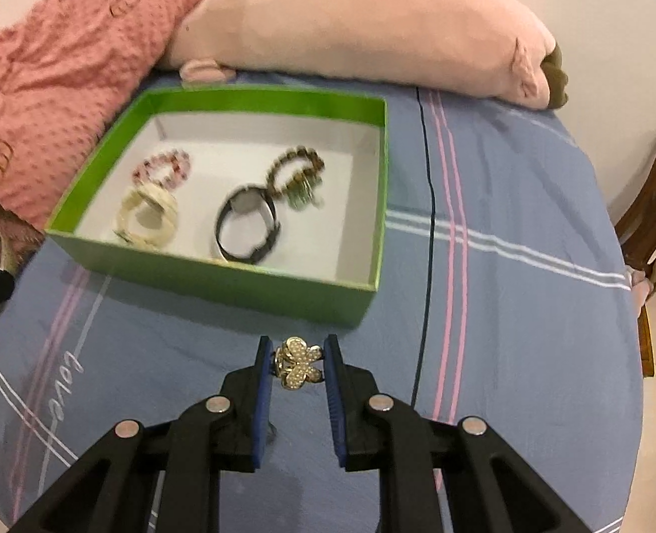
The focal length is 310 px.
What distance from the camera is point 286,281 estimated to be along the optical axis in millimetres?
180

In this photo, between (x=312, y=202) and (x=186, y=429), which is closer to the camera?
(x=186, y=429)

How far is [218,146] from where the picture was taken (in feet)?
1.071

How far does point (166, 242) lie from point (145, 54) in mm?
350

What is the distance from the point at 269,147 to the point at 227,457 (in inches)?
12.76

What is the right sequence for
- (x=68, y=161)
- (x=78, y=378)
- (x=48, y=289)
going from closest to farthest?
(x=78, y=378), (x=48, y=289), (x=68, y=161)

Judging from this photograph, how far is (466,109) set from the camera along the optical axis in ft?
1.326

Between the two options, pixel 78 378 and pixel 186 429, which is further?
pixel 78 378

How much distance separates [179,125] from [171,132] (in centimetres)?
1.8

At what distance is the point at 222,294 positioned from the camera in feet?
0.719

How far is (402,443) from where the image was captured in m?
0.062

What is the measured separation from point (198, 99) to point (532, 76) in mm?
441

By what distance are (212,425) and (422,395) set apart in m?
0.187

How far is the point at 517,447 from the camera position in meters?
0.189

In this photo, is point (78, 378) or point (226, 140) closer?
point (78, 378)

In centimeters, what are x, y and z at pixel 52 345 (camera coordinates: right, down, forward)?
(-26.6, 7.8, 20.2)

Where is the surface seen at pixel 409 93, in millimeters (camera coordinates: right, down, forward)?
(130, -263, 408)

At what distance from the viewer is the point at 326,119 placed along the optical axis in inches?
11.64

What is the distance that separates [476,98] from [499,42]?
0.438 ft

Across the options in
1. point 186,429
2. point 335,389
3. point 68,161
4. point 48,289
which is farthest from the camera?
point 68,161

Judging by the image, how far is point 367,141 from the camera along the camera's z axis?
312mm

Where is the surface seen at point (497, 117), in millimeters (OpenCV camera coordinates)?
(282, -240, 405)

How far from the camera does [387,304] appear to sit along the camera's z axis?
0.247 metres
